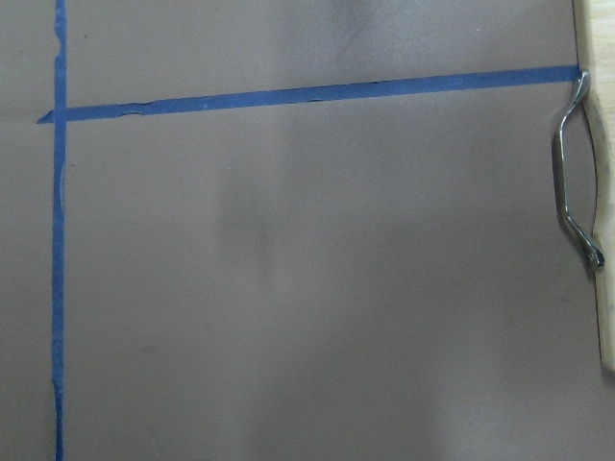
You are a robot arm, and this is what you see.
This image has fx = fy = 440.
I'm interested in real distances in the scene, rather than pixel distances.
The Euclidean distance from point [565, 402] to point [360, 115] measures 0.219m.
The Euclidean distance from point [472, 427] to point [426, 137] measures 0.185m.
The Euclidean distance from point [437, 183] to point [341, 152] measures 0.066m.
